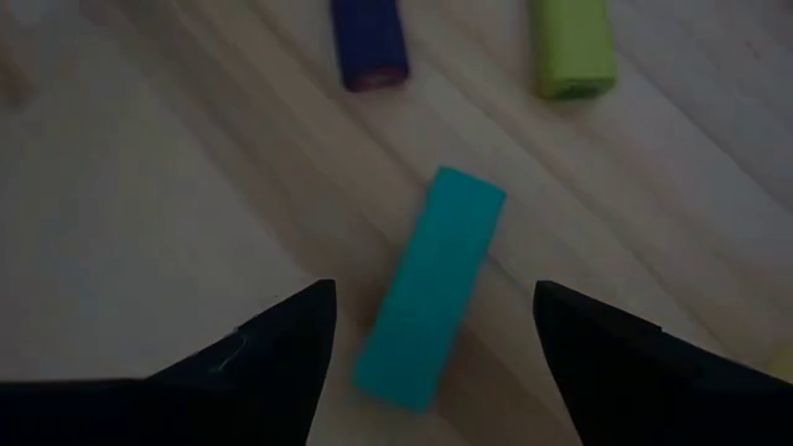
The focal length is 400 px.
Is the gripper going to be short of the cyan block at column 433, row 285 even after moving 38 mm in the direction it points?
No.
